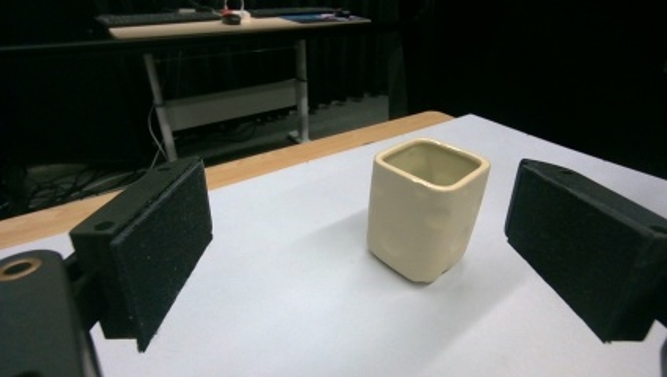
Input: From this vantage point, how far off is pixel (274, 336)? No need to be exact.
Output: Depth: 27 centimeters.
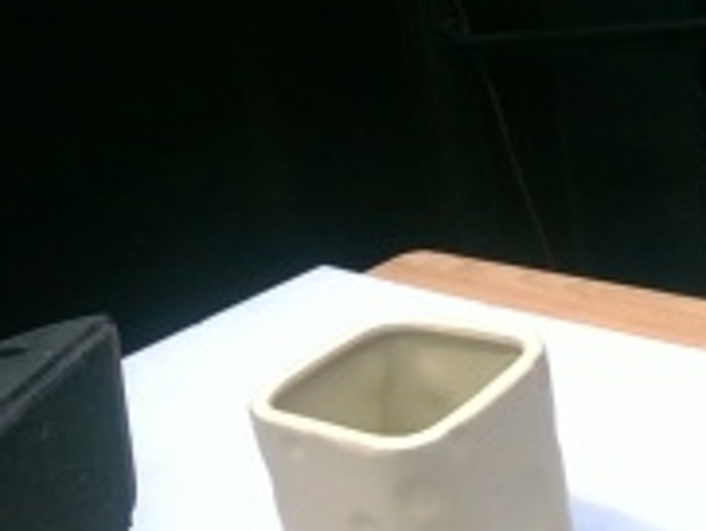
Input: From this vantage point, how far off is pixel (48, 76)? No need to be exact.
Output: Depth: 129 centimeters.
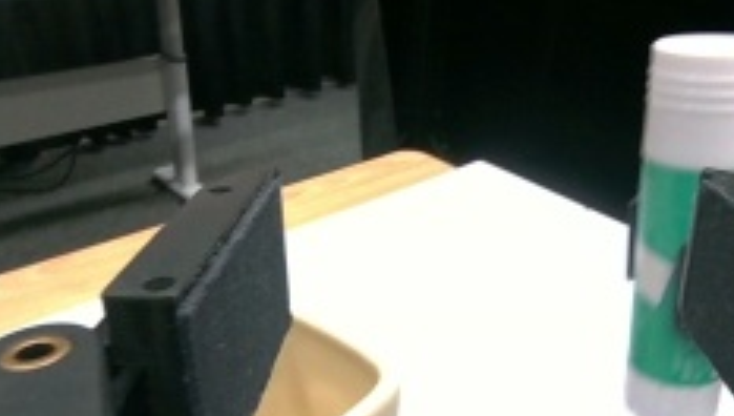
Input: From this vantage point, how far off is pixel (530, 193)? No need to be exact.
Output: Depth: 62 centimeters.
